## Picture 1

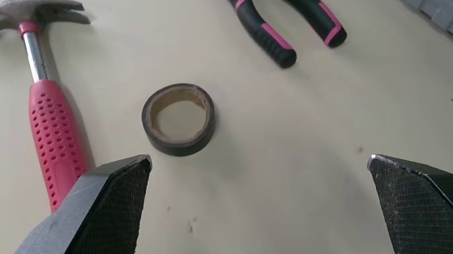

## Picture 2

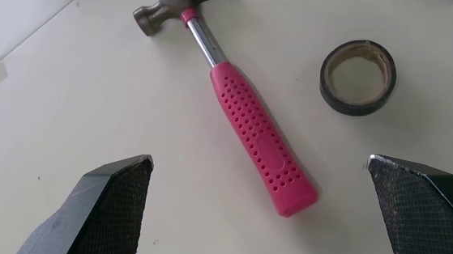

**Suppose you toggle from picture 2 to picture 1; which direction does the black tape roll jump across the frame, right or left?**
Left

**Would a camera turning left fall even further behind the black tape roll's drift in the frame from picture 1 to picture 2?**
Yes

